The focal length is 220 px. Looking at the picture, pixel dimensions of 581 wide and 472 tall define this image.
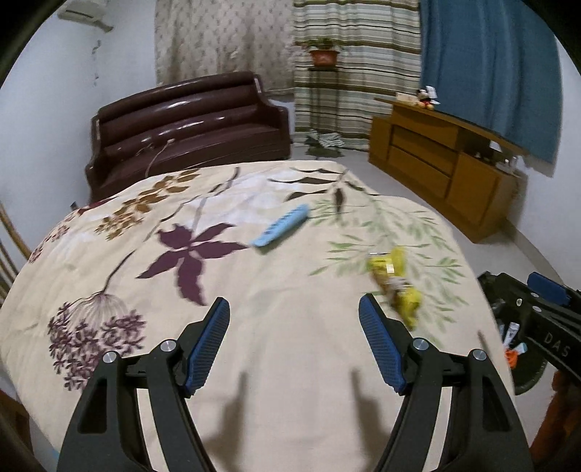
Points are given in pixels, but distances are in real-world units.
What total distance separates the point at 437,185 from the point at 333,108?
4.491 feet

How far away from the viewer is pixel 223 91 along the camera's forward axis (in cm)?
188.5

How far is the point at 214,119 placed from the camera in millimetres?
1882

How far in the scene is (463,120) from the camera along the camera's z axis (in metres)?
1.230

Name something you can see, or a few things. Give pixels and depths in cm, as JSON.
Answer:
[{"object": "pale blue packet", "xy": [281, 230], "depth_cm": 24.5}, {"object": "crumpled yellow wrapper", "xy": [396, 289], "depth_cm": 17.1}, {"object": "flowered cloth", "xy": [254, 327], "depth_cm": 16.8}]

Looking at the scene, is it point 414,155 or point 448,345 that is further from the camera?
point 414,155

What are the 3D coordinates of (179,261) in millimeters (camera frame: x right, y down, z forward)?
(-125, 19, 221)

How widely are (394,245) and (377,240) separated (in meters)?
0.021

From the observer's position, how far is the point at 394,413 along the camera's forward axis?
0.352 feet

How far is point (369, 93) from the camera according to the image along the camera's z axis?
1859 mm

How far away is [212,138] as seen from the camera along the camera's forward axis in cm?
173.6

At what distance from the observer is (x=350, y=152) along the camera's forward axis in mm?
2297

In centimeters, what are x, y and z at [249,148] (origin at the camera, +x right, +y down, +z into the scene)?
(-39.3, -84.7, 182.5)

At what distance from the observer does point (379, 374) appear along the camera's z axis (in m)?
0.133

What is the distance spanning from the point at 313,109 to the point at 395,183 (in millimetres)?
1198

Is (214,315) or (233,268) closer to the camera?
(214,315)

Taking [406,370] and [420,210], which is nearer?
[406,370]

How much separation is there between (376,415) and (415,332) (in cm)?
7.7
